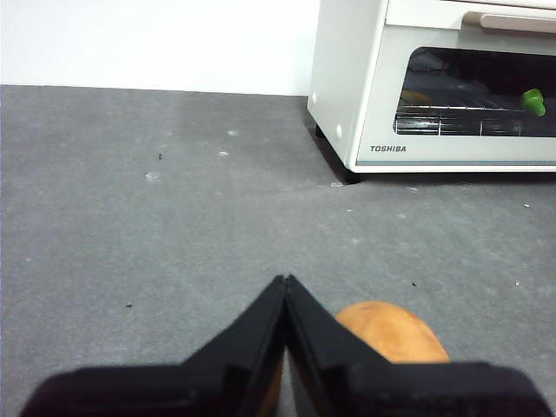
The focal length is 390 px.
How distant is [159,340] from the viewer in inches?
10.04

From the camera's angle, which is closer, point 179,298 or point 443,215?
point 179,298

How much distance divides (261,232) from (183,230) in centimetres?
7.0

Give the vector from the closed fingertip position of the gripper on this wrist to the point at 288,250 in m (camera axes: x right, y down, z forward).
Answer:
(0.003, 0.007, 0.223)

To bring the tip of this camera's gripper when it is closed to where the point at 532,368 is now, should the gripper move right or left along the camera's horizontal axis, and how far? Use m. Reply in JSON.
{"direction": "right", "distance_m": 0.163}

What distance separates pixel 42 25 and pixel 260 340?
28.42 inches

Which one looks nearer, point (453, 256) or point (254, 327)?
point (254, 327)

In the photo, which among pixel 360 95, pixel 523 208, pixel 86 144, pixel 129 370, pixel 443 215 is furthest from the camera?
pixel 86 144

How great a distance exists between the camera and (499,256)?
0.366 m

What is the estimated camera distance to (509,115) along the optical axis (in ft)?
1.413

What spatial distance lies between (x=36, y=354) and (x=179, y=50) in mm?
569

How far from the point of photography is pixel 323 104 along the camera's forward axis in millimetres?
514

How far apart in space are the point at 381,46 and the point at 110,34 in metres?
0.485

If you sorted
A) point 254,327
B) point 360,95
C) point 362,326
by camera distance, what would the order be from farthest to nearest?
1. point 360,95
2. point 362,326
3. point 254,327

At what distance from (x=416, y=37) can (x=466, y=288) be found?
22.7 centimetres

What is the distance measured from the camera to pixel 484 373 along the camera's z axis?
5.5 cm

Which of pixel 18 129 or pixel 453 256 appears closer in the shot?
pixel 453 256

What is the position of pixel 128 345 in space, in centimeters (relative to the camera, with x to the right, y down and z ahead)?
(-9.9, 8.6, 25.1)

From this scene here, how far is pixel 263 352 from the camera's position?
85mm

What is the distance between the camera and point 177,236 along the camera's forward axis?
348mm

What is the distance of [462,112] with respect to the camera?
1.368 ft

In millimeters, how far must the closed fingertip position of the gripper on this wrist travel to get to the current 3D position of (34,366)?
195

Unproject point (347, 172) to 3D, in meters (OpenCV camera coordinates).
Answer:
(0.076, -0.044, 0.472)

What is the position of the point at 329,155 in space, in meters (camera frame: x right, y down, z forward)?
(0.061, -0.073, 0.530)

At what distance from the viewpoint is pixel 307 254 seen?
1.132 feet

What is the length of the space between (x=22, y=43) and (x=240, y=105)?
0.354m

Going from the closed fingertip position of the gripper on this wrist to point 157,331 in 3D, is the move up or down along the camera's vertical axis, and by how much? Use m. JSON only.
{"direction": "down", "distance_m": 0.051}
